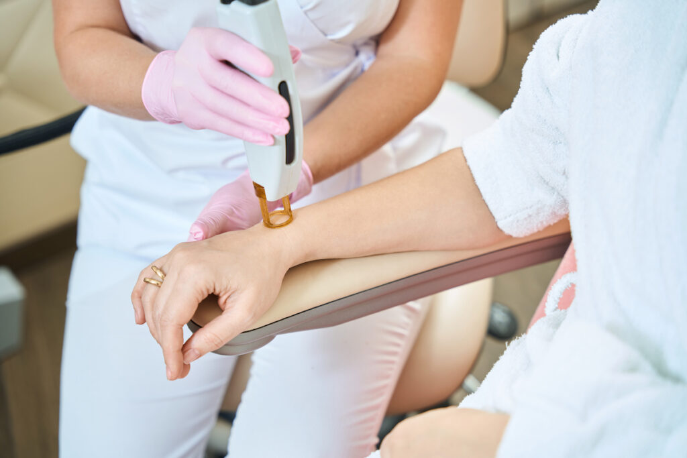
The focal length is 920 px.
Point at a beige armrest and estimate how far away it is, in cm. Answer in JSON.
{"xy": [380, 283], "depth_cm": 104.9}
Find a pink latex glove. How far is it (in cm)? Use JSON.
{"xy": [217, 88], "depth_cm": 96.2}
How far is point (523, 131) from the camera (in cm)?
100.6
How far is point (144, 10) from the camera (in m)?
1.158
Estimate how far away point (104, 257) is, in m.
1.259
